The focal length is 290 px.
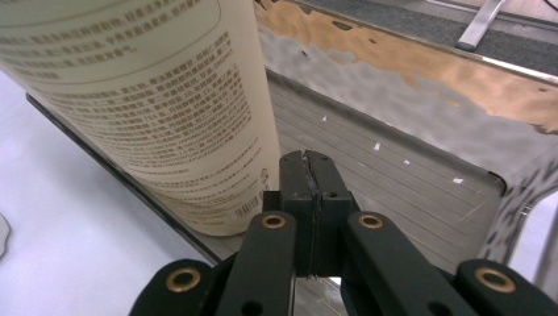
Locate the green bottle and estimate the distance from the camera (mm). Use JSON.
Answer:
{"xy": [150, 99], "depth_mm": 85}

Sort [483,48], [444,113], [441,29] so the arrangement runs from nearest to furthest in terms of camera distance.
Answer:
[444,113] < [483,48] < [441,29]

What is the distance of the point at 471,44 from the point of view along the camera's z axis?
110.6 cm

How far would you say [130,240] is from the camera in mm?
192

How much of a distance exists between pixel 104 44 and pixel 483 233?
0.205 m

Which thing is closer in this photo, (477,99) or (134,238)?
(477,99)

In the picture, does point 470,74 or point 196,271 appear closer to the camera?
point 196,271

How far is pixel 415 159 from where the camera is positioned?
198 millimetres

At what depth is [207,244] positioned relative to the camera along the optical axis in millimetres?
183

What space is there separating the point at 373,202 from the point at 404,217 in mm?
21

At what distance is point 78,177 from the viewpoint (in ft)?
0.740

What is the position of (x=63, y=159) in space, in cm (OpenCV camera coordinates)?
(-17.9, 0.2, 23.6)

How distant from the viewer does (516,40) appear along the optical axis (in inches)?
44.16

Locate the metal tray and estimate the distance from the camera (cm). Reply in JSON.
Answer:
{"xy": [396, 178], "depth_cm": 19.3}

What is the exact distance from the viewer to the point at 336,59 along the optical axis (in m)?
0.202

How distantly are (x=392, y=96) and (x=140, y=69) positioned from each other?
0.542ft

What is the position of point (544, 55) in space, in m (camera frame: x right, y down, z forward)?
(0.995, -0.381, 1.067)

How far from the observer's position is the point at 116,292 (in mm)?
176

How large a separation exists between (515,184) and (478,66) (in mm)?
80
